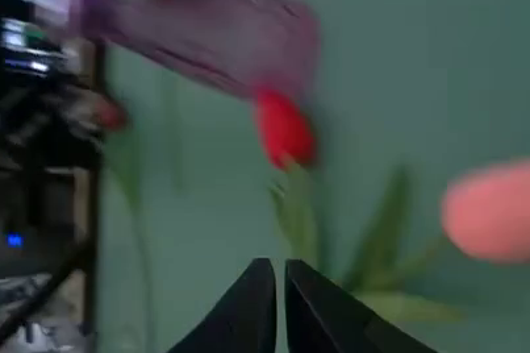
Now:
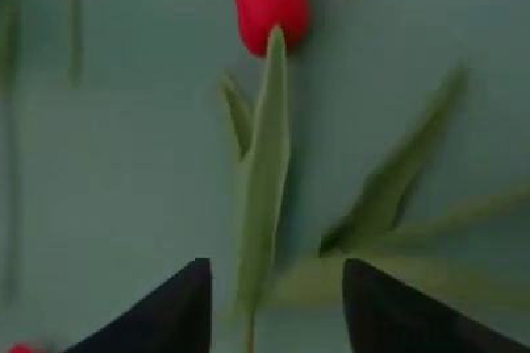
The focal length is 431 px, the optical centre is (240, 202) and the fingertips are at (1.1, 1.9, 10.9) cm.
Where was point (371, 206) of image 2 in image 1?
[368, 260]
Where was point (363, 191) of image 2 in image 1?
[357, 251]
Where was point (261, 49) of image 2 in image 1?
[281, 166]
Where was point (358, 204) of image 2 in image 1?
[356, 260]
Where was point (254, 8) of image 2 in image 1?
[271, 142]
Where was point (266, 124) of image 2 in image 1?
[296, 214]
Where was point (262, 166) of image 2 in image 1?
[296, 242]
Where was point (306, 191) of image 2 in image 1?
[331, 255]
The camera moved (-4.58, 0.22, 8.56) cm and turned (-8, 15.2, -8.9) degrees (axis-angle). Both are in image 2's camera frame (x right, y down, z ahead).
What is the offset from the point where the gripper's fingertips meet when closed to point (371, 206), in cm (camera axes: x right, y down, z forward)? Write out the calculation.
Same point in image 1: (368, 260)
Lens distortion: small
Corrected for the turn = (368, 260) rotated by (8, -15.2, 8.9) degrees = (244, 208)
Shift in x = 244 − 371 = -127 px
Pixels from centre = 244 − 240 = 4 px
Depth = (focal length × move right − pixels from centre × move ahead) / shift = (431 × (-4.58) − 4 × 8.56) / (-127) = (-1973.98 − 34.24) / (-127) = -2008.22 / (-127) = 15.8 cm
Right of the camera = (x − centre x) × depth / focal length = (371 − 240) × 15.8 / 431 = 4.8 cm
Down from the camera = (y − centre y) × depth / focal length = (206 − 202) × 15.8 / 431 = 0.1 cm
Offset = (right, down, depth) − fingertips = (4.8, 0.1, 15.8) − (1.1, 1.9, 10.9) = (3.7, -1.8, 4.9) cm
Between the fingers? no
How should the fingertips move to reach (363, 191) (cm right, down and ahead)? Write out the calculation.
Same point in image 1: (357, 251)
Lens distortion: small
Corrected for the turn = (357, 251) rotated by (8, -15.2, 8.9) degrees = (236, 198)
Shift in x = 236 − 363 = -127 px
Pixels from centre = 236 − 240 = -4 px
Depth = (focal length × move right − pixels from centre × move ahead) / shift = (431 × (-4.58) − (-4) × 8.56) / (-127) = (-1973.98 − (-34.24)) / (-127) = -1939.74 / (-127) = 15.3 cm
Right of the camera = (x − centre x) × depth / focal length = (363 − 240) × 15.3 / 431 = 4.4 cm
Down from the camera = (y − centre y) × depth / focal length = (191 − 202) × 15.3 / 431 = -0.4 cm
Offset = (right, down, depth) − fingertips = (4.4, -0.4, 15.3) − (1.1, 1.9, 10.9) = (3.3, -2.3, 4.4) cm
Between the fingers? no
